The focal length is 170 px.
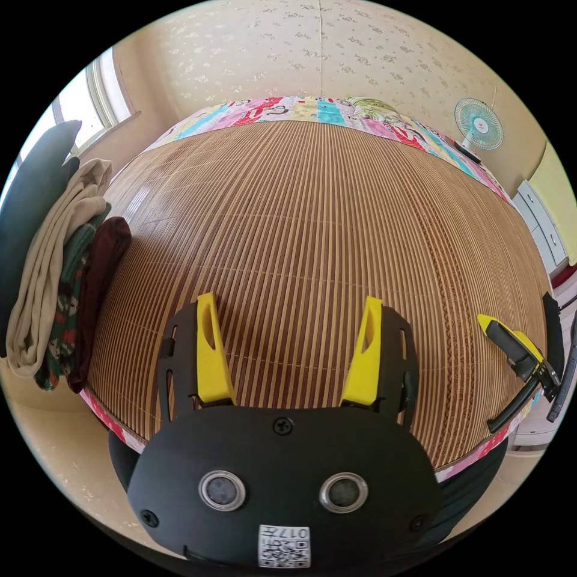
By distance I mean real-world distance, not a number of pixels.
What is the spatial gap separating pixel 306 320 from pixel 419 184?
43.0 cm

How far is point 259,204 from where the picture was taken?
0.239m

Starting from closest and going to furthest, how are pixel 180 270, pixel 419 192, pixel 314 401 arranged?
1. pixel 314 401
2. pixel 180 270
3. pixel 419 192

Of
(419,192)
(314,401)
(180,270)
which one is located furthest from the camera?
(419,192)

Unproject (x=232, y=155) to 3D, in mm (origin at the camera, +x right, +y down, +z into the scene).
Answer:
(-146, -339, 320)

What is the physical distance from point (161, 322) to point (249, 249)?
0.145m

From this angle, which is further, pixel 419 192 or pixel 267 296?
pixel 419 192

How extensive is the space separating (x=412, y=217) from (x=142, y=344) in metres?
0.456

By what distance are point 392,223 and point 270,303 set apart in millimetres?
223

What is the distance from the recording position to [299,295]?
0.596 feet

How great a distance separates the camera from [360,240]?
211 mm

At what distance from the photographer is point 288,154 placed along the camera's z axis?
0.309 meters

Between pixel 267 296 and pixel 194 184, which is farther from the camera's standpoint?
pixel 194 184

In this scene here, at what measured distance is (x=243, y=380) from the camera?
0.488 feet

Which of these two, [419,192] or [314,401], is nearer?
[314,401]

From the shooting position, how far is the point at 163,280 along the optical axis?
19.3 centimetres

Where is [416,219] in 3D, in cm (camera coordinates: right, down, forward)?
(22.1, -13.3, 23.6)

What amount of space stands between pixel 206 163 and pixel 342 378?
1.674 ft

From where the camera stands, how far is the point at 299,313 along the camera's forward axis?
0.174 meters

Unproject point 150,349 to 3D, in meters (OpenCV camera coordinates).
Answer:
(-0.172, 0.068, 0.158)

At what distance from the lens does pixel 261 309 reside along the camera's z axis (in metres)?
0.176

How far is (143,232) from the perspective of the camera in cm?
23.7

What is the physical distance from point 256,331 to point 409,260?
0.718 feet
